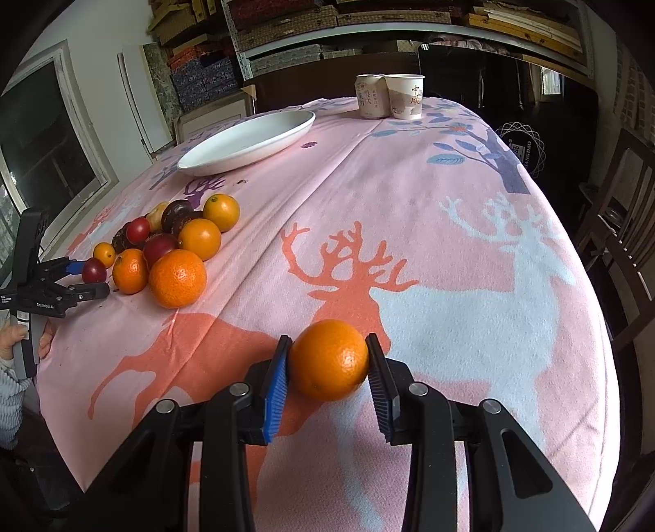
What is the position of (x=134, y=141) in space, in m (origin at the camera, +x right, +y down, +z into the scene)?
(-1.206, -0.854, 1.038)

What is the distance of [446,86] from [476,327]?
3.942 ft

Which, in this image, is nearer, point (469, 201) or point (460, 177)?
point (469, 201)

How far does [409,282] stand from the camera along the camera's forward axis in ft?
0.484

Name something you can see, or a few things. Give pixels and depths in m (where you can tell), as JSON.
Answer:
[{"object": "pink deer-print tablecloth", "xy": [450, 229], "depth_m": 0.167}, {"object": "can", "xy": [371, 96], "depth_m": 0.368}, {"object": "white plate", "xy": [250, 141]}, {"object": "paper cup", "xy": [405, 96], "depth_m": 0.334}]

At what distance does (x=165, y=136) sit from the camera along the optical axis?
1.234 metres

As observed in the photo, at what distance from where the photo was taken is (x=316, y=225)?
0.203m

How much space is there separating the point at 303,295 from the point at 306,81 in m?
1.309

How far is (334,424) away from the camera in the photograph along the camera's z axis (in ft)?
0.335

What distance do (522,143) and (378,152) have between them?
3.545 feet

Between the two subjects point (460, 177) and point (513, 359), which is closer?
point (513, 359)

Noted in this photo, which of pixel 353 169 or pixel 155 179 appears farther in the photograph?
pixel 155 179

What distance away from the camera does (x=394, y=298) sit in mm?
143

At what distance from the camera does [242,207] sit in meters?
0.254

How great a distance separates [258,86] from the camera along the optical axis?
1040 millimetres

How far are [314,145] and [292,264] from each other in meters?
0.248

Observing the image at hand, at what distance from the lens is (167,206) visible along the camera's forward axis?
0.743 ft

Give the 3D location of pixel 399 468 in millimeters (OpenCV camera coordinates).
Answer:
(30, 80, 82)
